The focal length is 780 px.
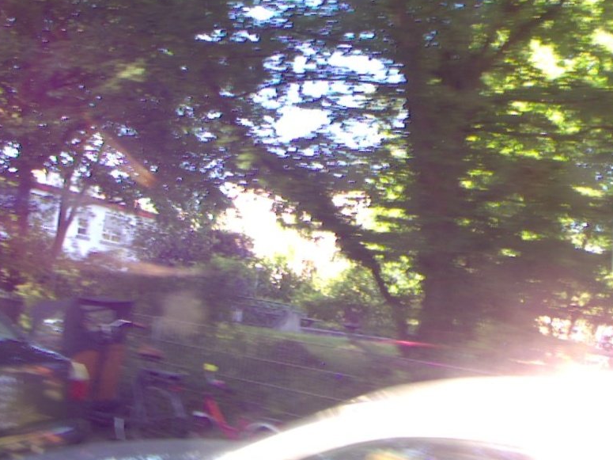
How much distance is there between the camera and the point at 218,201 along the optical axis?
13768 mm

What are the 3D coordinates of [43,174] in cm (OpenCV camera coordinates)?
(-419, -84, 1244)

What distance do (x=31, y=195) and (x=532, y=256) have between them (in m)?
8.76

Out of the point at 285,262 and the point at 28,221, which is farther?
the point at 285,262

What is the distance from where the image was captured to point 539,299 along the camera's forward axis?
28.3 feet

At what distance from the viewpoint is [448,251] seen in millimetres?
7600

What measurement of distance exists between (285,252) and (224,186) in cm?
4375

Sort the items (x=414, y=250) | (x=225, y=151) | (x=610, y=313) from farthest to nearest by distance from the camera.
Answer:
(x=225, y=151) > (x=610, y=313) > (x=414, y=250)

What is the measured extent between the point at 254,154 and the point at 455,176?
96.8 inches

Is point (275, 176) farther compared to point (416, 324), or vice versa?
point (275, 176)

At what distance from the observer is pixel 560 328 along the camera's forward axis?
7.42 meters

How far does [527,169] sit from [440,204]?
995 mm

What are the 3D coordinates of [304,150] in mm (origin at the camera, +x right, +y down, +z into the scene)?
(-45, -991, 10522)

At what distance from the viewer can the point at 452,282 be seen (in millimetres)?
8130

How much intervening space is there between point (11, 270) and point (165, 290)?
309 centimetres

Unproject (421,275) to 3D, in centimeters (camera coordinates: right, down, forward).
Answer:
(116, 45, 794)

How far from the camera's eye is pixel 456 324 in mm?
7961

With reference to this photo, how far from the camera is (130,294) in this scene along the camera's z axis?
10.5 m

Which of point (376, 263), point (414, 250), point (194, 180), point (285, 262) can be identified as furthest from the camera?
point (285, 262)

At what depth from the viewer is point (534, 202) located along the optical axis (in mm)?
8234

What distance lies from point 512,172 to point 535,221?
1.30 metres

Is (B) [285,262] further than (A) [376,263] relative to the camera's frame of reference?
Yes

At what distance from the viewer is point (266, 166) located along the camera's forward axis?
9670 mm
